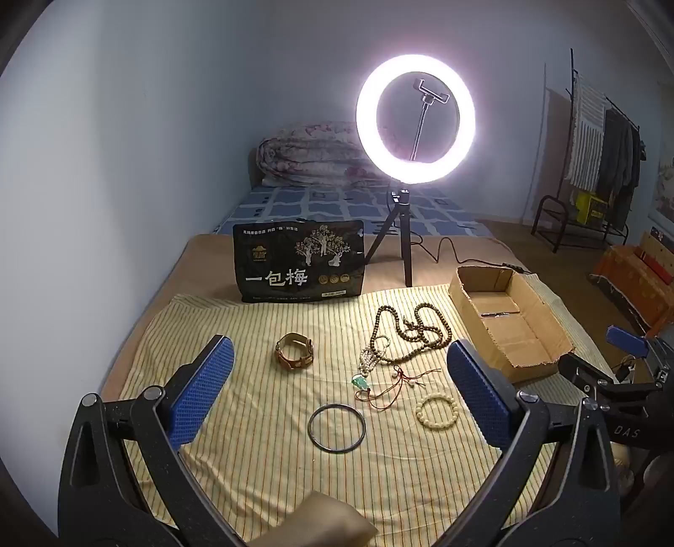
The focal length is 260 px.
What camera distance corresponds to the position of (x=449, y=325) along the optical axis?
421 millimetres

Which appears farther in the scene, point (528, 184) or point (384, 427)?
point (528, 184)

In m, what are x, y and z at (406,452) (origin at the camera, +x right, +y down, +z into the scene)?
(0.081, 0.222, 0.241)

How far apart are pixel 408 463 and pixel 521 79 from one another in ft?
7.863

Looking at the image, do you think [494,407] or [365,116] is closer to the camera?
[494,407]

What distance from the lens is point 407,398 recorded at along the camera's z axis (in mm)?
308

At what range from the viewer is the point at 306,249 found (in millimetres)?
450

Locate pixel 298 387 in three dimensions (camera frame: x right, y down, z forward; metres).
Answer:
(-0.053, 0.165, 0.321)

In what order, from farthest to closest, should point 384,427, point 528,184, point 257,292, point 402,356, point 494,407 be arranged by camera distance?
point 528,184 > point 257,292 > point 402,356 > point 384,427 > point 494,407

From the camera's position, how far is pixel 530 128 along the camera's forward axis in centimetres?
145.5

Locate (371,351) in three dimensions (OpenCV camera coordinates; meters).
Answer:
(0.052, 0.130, 0.377)

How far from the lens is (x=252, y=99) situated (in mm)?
1050

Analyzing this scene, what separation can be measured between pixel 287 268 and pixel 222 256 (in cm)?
24.3

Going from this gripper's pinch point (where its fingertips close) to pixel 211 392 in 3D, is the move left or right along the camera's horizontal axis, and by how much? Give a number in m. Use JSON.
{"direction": "left", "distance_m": 0.048}

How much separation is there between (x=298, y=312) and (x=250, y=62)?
3.972 feet

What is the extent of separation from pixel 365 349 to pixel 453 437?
0.190 m

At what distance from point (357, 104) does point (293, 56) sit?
1.359 metres

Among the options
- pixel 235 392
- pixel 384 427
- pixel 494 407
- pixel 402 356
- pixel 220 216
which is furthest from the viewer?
pixel 220 216

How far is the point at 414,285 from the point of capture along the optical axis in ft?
1.772

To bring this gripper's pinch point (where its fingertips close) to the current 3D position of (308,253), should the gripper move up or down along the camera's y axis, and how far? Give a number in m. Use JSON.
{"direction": "up", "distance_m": 0.056}

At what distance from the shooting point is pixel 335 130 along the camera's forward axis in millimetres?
1105

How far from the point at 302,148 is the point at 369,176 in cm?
35.9

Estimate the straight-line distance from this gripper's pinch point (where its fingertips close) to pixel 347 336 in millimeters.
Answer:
291

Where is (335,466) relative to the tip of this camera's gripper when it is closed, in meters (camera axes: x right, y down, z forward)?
(-0.003, 0.193, 0.099)

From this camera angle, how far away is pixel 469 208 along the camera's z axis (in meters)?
1.859

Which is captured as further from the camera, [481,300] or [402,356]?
[481,300]

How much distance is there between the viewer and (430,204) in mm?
1084
